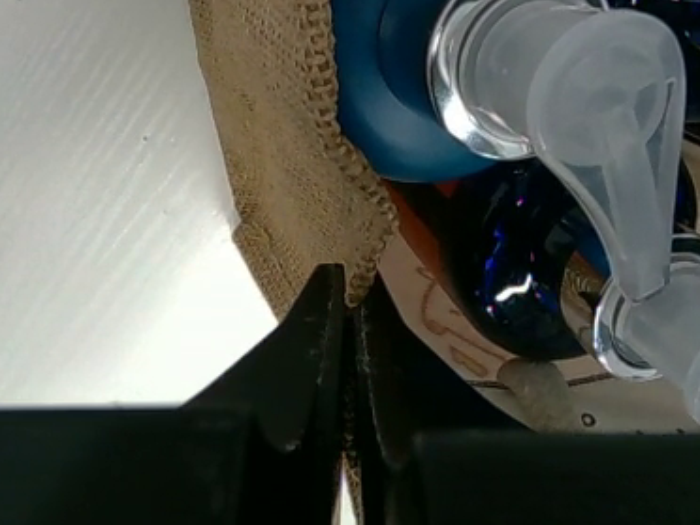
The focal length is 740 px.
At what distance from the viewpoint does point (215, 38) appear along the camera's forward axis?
0.661ft

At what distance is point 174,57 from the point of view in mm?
244

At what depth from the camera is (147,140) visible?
25.4 cm

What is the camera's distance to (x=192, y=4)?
0.230m

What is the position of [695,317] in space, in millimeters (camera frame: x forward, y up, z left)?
(111, -8, -51)

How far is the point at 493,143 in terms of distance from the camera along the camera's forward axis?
0.096 m

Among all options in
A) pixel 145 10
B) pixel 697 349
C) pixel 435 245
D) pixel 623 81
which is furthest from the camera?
pixel 145 10

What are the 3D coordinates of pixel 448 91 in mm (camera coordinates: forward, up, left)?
(95, 23, -13)

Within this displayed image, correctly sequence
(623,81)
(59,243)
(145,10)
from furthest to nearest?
(59,243)
(145,10)
(623,81)

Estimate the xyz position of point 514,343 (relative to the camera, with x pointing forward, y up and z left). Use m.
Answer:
(0.153, -0.016, -0.034)

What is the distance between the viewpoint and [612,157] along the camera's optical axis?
0.084 metres

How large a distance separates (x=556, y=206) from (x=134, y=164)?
0.168 metres

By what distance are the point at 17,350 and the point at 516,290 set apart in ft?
0.683

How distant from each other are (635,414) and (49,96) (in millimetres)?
199

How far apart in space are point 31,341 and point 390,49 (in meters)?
0.220

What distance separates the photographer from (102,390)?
0.295 m

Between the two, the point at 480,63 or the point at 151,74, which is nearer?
the point at 480,63

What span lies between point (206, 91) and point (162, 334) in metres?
0.099

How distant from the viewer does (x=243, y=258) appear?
26.0 centimetres

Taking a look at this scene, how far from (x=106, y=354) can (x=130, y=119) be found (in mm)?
95

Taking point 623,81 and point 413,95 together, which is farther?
point 413,95

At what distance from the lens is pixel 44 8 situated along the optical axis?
22.6cm

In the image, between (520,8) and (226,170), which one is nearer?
(520,8)
